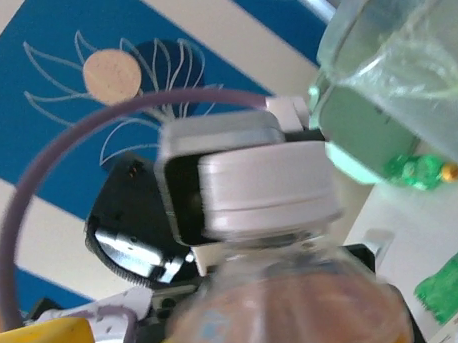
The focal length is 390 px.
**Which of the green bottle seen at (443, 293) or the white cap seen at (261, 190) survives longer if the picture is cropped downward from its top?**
the green bottle

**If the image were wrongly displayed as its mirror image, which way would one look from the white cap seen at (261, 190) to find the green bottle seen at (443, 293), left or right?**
left

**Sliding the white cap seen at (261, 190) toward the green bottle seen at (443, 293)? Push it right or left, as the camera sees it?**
right

